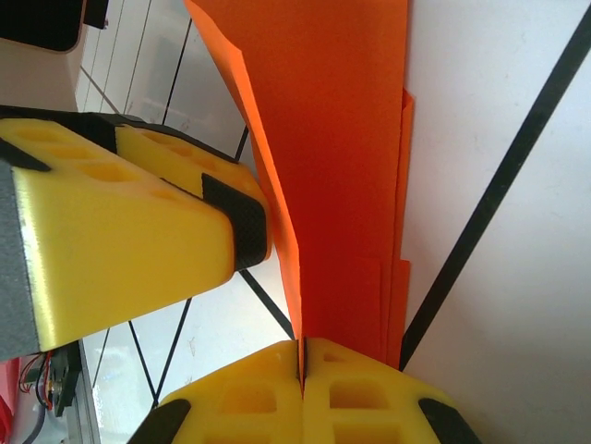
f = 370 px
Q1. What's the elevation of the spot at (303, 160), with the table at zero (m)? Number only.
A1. 0.016

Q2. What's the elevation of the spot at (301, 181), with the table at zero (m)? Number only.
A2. 0.016

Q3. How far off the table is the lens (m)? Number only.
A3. 0.076

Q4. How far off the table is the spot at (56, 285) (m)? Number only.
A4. 0.065

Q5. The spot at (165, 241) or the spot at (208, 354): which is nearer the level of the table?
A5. spot at (208, 354)

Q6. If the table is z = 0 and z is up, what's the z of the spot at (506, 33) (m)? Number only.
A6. 0.000

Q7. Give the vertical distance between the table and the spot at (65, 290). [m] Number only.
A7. 0.064

